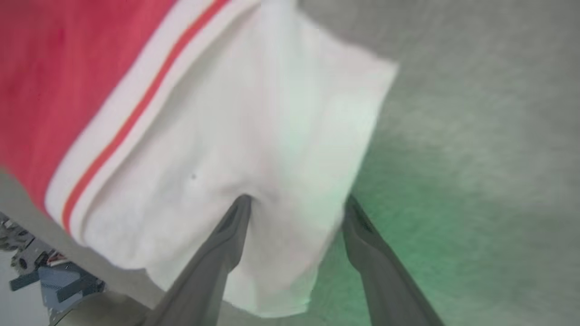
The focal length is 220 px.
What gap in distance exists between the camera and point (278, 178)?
0.10 meters

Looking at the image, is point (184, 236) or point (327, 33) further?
point (184, 236)

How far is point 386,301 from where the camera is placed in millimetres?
62

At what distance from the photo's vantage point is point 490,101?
0.09 meters

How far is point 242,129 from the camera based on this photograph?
107 mm

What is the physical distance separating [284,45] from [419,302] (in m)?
0.10

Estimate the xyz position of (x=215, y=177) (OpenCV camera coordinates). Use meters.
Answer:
(-0.037, 0.008, 0.113)

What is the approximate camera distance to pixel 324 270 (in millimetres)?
115

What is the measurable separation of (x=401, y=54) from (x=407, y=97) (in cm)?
1.8

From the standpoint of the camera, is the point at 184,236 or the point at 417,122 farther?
the point at 184,236

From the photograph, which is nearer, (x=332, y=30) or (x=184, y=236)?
(x=332, y=30)

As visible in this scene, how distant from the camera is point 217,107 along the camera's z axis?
0.11 metres

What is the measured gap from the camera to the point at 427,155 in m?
0.10

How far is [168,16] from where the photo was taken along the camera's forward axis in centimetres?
10.2

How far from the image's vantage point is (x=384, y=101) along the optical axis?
95 mm

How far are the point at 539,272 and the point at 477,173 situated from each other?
5.6 centimetres

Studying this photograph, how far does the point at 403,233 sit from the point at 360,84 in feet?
0.23

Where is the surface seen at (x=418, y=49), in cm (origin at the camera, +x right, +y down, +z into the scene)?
(5.2, -4.6, 9.0)

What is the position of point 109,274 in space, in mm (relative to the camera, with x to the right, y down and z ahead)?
(-118, 73, 142)

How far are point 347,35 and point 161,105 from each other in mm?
94

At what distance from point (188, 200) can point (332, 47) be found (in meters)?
0.10
